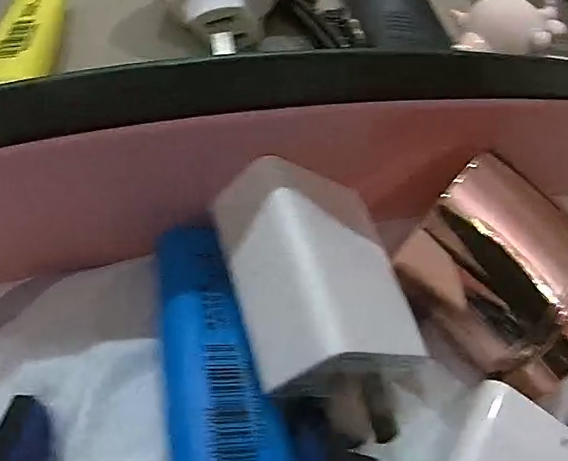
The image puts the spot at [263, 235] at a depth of 11.1 centimetres.
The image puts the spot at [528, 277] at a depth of 11.3 centimetres.
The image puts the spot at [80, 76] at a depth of 9.0 centimetres.
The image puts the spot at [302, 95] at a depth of 11.1 centimetres.
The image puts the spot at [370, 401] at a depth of 10.9 centimetres.
